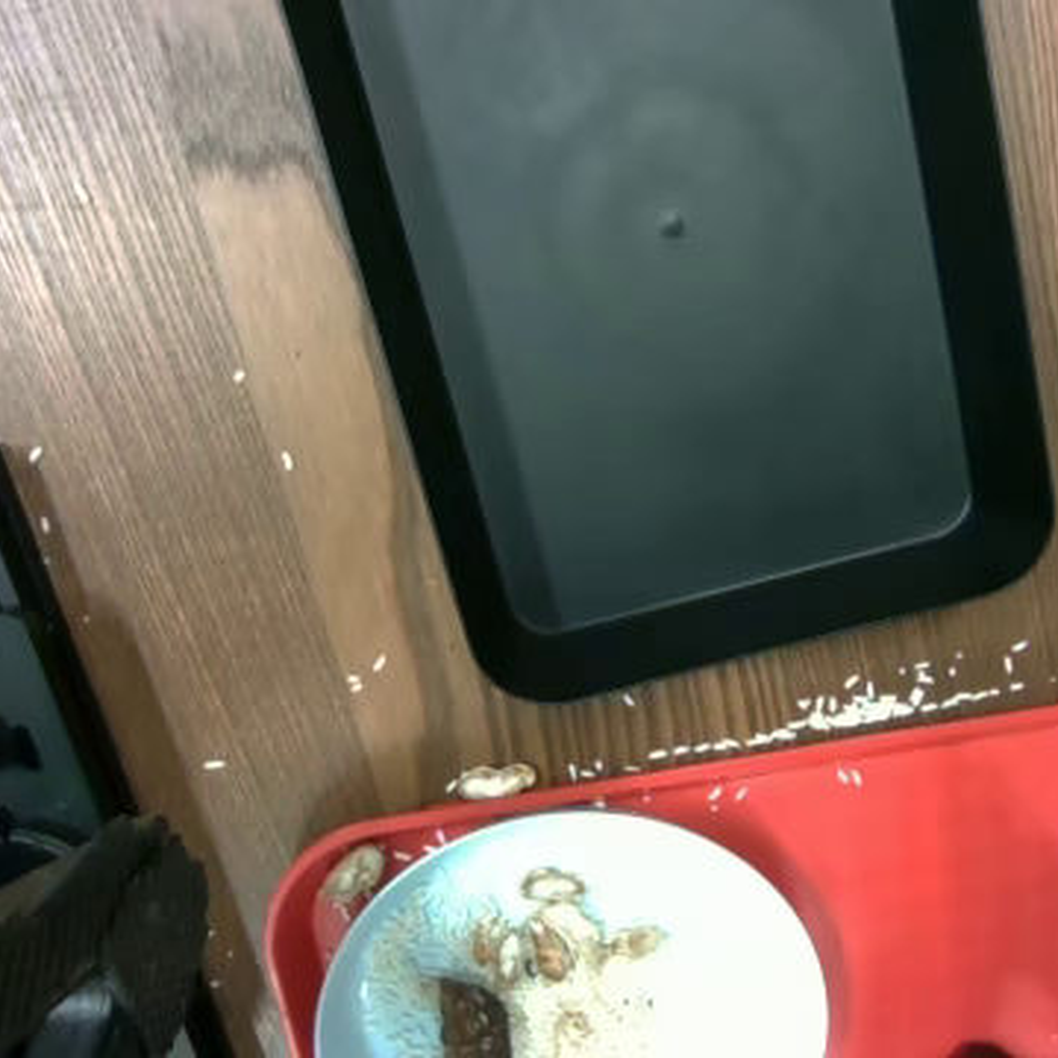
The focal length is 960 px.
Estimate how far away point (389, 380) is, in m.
0.31
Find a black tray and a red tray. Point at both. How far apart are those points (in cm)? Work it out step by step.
Black tray: at (671, 189), depth ≈ 30.8 cm
Red tray: at (938, 862), depth ≈ 36.5 cm
Offset in the image plane ≈ 25.9 cm
Depth offset = 36.5 − 30.8 = 5.7 cm
Total distance = √(offset in the image plane² + depth offset²) = √(25.9² + 5.7²) = 26.5 cm
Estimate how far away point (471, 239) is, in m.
0.31
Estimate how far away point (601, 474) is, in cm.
32.5
